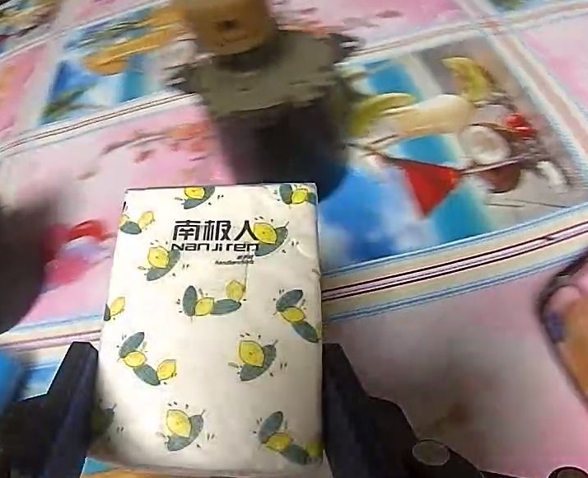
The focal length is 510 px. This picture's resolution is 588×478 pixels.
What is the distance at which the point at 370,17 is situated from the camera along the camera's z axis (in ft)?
0.979

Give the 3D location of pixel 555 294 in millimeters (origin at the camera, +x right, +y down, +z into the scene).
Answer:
(100, 21, 173)

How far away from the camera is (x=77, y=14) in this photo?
39.2 cm

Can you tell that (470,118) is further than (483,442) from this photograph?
Yes

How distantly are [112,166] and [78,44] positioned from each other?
0.166 m

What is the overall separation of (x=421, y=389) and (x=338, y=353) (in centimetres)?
6.4

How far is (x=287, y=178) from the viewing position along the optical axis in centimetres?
20.5

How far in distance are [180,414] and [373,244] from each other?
0.392 ft

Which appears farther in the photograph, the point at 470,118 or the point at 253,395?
the point at 470,118

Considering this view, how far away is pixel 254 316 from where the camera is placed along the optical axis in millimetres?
114

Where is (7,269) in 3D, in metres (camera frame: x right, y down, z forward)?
(-0.122, 0.014, 0.192)

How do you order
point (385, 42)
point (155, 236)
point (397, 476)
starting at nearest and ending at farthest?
point (397, 476) < point (155, 236) < point (385, 42)

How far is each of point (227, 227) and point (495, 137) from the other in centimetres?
15.4

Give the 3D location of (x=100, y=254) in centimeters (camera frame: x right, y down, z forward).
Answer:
(-8.9, 0.7, 22.2)

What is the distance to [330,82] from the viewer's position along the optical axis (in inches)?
7.14

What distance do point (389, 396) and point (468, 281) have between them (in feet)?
0.176

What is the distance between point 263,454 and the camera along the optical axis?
100 mm

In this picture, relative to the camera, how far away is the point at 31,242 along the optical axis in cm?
23.4

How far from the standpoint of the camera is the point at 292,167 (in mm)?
201

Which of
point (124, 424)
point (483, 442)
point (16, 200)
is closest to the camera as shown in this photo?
point (124, 424)

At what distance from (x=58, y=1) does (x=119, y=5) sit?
10.1 cm

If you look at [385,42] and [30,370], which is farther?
[385,42]

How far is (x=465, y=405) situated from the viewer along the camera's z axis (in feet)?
0.519
